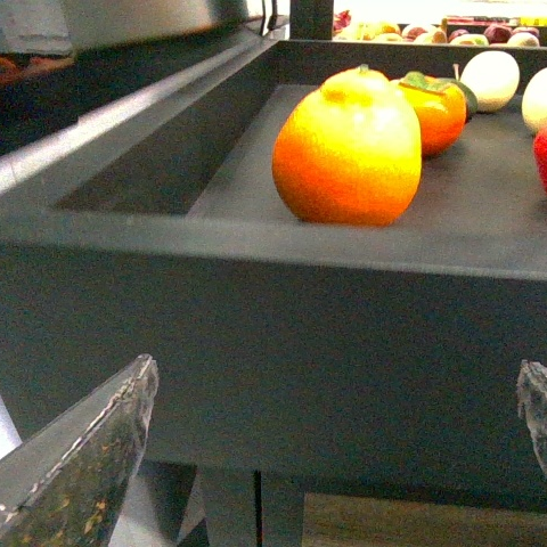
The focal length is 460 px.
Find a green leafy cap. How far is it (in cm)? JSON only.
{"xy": [423, 82], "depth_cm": 40.8}
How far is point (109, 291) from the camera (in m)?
0.145
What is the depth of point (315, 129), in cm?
23.7
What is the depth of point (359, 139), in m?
0.232
